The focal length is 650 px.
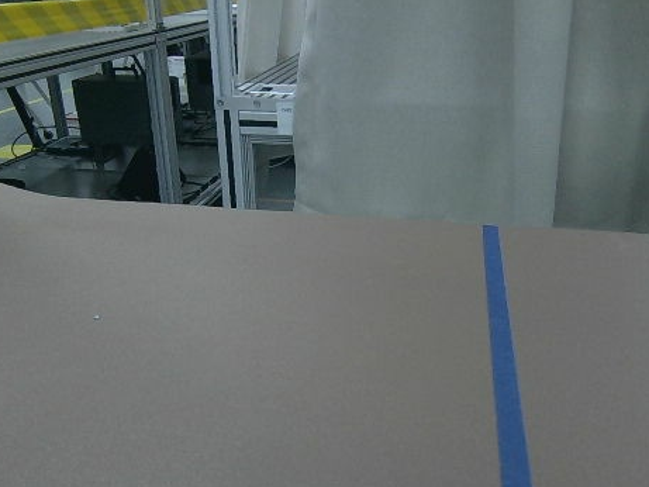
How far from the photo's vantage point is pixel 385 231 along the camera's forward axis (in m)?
0.432

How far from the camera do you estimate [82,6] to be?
185.2 centimetres

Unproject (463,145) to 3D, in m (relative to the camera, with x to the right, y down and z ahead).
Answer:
(0.210, -0.147, 0.988)

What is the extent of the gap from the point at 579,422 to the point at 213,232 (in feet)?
0.874

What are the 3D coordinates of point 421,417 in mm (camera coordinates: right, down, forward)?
(38, 68, 253)

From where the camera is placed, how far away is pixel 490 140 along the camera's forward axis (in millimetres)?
977

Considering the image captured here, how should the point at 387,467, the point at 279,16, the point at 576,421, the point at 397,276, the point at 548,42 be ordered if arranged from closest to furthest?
the point at 387,467 < the point at 576,421 < the point at 397,276 < the point at 548,42 < the point at 279,16

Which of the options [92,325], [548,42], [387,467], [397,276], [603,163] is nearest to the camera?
[387,467]

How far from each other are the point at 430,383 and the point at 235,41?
1083 mm

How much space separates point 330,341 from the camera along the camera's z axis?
1.009 feet

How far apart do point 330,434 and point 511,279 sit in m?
0.169

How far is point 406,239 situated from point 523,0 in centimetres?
55.6

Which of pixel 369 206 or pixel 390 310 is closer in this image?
pixel 390 310

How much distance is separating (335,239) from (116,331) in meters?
0.157

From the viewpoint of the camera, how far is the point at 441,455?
233mm

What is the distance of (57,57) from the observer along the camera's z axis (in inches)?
66.01

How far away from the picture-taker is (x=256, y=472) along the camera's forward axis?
0.226m

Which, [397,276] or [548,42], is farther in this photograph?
[548,42]

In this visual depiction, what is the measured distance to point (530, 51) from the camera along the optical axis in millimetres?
855

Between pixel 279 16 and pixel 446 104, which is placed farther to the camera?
pixel 279 16

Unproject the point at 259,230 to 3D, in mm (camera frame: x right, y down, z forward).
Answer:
(-43, -9, 438)

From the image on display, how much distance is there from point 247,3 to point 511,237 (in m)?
0.925

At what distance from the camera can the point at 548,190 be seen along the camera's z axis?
917 mm
